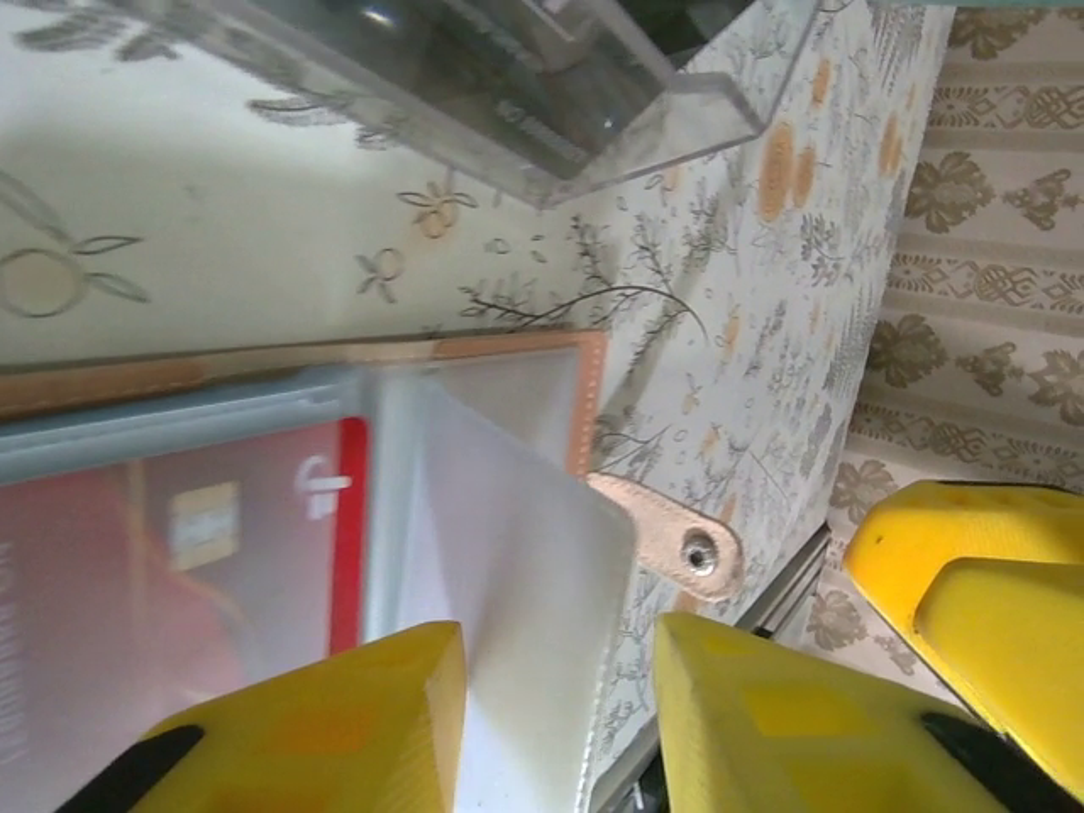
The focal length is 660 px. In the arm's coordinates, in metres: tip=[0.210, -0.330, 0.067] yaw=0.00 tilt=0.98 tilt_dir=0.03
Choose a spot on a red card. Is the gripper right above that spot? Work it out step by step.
Red card: at (187, 542)
Spot straight below the gripper: (560, 649)
Gap right in the image ≈ -0.029 m
Gap up in the image ≈ 0.020 m
Image right, in the arm's axes = (cos(yaw), sin(yaw)) = (cos(0.00), sin(0.00)) = (1.000, 0.000)
Image up, in the arm's axes = (-sin(yaw), cos(yaw)) = (0.000, 1.000)
Move = gap right × image right + gap up × image up = -0.029 × (1.000, 0.000) + 0.020 × (0.000, 1.000) = (-0.029, 0.020) m
Target = tip + move = (0.210, -0.330) + (-0.029, 0.020) = (0.181, -0.310) m
Length of the move = √((-0.029)² + 0.020²) = 0.035 m
Lined up (within 0.02 m)? 0.035 ≥ 0.02, so no
